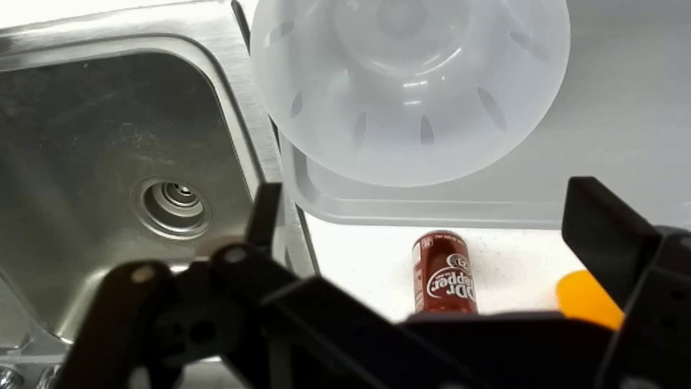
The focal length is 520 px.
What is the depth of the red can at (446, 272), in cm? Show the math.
True size ≈ 5.2 cm
Opposite edges: (414, 274), (470, 271)
Size in pixels = sqrt((470 - 414)^2 + (274 - 271)^2) = 56 px
Depth = focal length * true size / size in pixels = 520 * 5.2 / 56 = 48.3 cm
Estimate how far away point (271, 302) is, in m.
0.09
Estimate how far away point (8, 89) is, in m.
0.64
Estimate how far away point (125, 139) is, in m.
0.67
